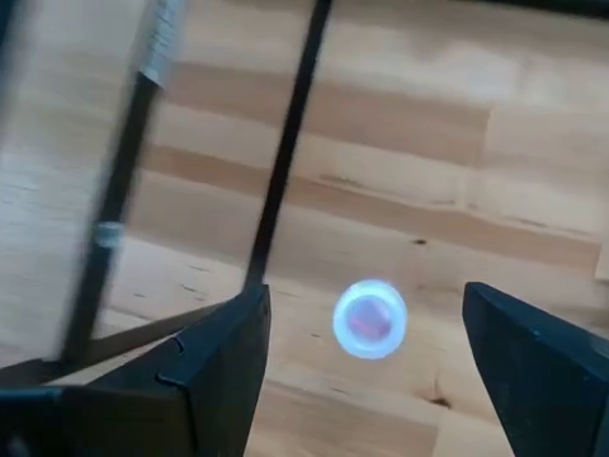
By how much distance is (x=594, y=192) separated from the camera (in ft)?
0.704

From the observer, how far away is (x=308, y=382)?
0.237m

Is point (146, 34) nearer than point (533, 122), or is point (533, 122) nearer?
point (533, 122)

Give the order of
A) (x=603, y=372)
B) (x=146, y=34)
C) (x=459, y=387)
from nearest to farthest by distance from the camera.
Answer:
(x=603, y=372)
(x=459, y=387)
(x=146, y=34)

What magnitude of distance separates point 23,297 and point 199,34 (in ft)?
0.668

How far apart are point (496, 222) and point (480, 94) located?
0.075 meters

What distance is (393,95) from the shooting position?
24.0 centimetres

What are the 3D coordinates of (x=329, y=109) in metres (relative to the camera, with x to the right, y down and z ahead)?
(0.015, -0.071, 0.247)

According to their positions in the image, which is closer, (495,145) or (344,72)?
(495,145)

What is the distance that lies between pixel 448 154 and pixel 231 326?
191 mm

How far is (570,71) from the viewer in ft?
0.726

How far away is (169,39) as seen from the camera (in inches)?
10.66

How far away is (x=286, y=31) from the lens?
0.256 meters

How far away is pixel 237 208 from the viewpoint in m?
0.253

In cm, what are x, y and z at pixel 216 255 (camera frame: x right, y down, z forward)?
(-5.3, 1.7, 25.3)

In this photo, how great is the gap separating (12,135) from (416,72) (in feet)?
0.879

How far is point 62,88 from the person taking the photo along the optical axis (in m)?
0.283
